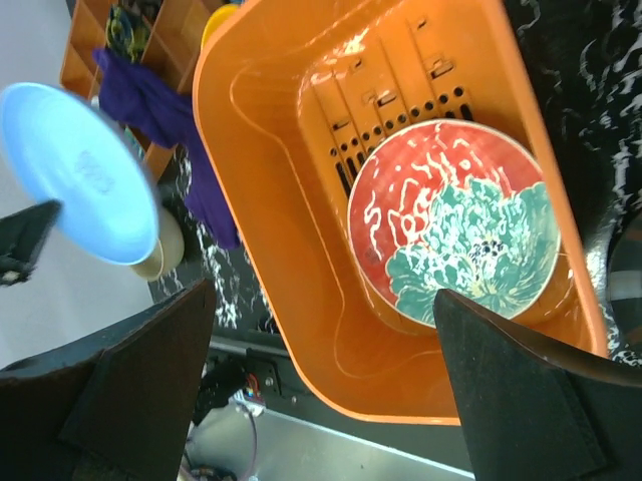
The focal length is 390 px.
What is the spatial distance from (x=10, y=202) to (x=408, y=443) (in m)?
0.789

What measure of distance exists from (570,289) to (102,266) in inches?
33.37

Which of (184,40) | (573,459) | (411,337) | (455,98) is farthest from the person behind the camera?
(184,40)

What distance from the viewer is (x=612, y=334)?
1.278 feet

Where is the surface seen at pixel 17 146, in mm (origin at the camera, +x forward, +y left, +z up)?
(411, 326, 104)

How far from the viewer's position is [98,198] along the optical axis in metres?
0.432

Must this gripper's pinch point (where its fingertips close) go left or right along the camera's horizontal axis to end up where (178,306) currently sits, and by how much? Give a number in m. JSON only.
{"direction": "left", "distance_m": 0.042}

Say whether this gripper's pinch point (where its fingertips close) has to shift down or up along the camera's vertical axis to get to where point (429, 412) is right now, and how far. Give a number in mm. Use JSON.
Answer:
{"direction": "down", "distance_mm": 126}

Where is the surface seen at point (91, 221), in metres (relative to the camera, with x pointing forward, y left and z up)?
(0.447, 0.268, 0.026)

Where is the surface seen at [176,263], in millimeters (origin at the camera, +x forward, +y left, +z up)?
(724, 275, -34)

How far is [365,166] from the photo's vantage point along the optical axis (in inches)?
16.69

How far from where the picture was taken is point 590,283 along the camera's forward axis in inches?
9.41

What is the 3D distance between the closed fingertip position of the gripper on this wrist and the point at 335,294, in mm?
331

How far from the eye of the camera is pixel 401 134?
392mm

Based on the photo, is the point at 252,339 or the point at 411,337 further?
the point at 252,339

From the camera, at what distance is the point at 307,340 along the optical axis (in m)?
0.426

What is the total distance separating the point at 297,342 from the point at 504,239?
0.757 ft

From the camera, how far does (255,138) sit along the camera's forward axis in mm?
436

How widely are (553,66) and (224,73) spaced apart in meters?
0.307

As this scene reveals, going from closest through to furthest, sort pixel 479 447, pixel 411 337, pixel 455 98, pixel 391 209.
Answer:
pixel 479 447 < pixel 455 98 < pixel 391 209 < pixel 411 337

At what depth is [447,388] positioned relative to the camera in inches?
14.24

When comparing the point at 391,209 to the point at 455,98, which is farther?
the point at 391,209

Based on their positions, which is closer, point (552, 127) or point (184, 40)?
point (552, 127)

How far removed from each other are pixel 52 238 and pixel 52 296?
11.2 centimetres

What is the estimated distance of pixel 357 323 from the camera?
481mm

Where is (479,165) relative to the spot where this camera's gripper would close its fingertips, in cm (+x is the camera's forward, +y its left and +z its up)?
(21.9, -14.8, 9.4)

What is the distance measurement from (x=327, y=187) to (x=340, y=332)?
7.06 inches
